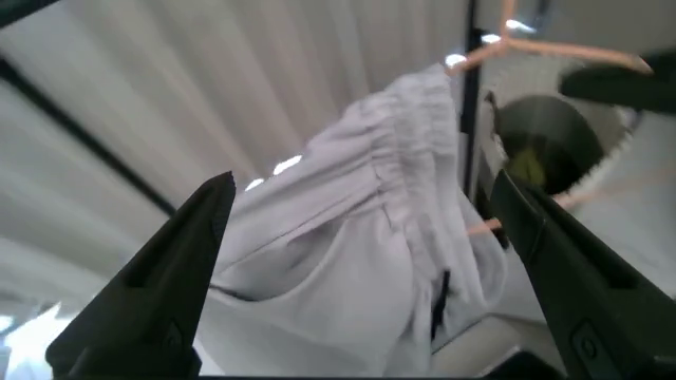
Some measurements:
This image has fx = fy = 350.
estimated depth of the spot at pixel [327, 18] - 4.0 ft.
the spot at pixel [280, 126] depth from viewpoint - 4.8 ft.
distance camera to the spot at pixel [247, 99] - 4.3 ft.
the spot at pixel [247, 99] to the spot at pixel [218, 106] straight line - 0.4 ft.
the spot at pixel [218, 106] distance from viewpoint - 4.1 ft.
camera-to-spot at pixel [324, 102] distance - 4.8 ft.
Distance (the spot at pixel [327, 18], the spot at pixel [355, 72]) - 0.9 ft.
